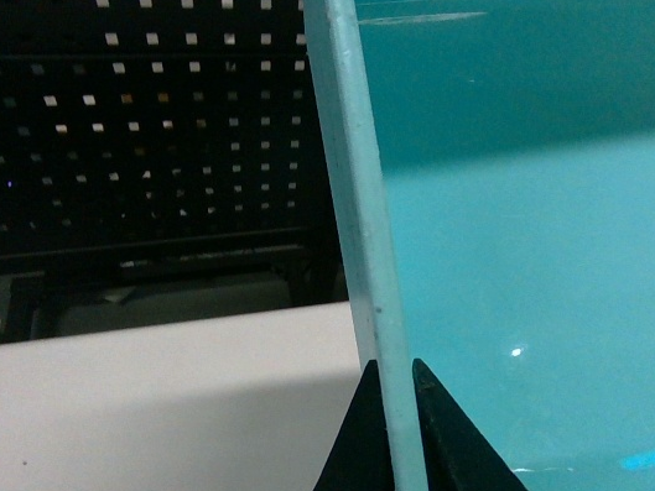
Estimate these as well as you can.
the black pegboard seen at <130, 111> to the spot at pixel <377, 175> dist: 55.7 cm.
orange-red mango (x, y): No orange-red mango visible.
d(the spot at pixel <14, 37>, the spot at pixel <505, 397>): 49.7 cm.
